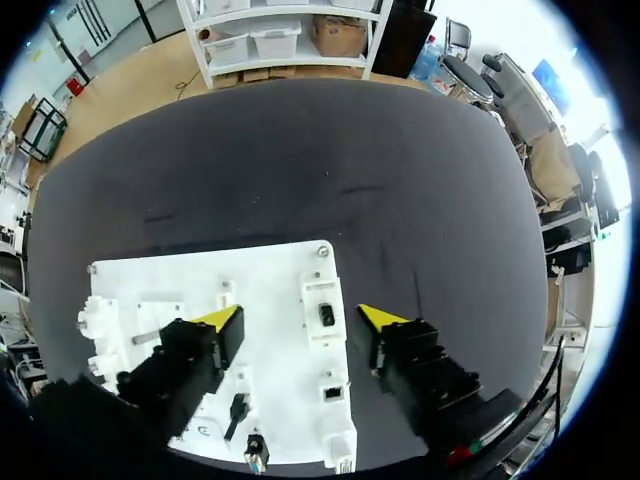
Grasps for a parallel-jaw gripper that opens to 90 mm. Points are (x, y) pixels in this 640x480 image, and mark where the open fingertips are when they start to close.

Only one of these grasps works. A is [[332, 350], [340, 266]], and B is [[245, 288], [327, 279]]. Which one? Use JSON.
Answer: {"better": "A", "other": "finger_hits_object"}

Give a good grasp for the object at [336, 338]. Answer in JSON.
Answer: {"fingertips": [[289, 313], [352, 305]]}

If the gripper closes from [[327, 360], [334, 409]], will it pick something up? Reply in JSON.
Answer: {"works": true}

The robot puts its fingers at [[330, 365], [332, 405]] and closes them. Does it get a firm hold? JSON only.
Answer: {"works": true}

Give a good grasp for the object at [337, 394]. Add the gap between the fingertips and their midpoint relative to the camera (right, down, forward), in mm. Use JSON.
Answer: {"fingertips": [[331, 367], [335, 403]], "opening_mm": 42, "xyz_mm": [22, 135, 150]}

